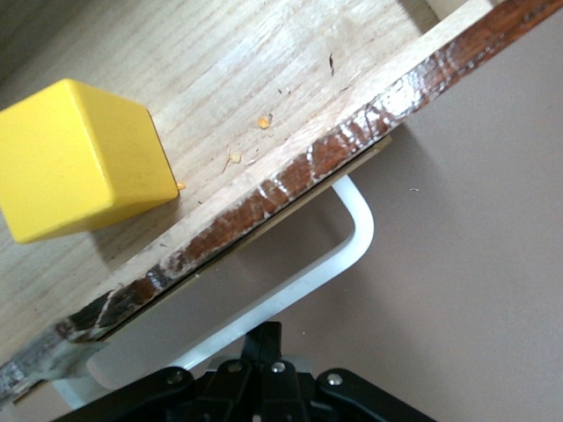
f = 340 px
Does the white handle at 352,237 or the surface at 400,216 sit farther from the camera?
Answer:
the surface at 400,216
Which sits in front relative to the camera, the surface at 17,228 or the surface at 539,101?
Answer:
the surface at 17,228
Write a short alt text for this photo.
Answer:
Robot gripper at an open drawer
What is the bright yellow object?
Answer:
It is a yellow block with smooth sides and rounded edges.
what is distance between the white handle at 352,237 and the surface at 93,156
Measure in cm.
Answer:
about 10 cm
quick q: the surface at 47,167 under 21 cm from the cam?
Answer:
yes
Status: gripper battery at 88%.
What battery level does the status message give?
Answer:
88%
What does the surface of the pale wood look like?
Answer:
It has fine, streaky wood grain running across it.
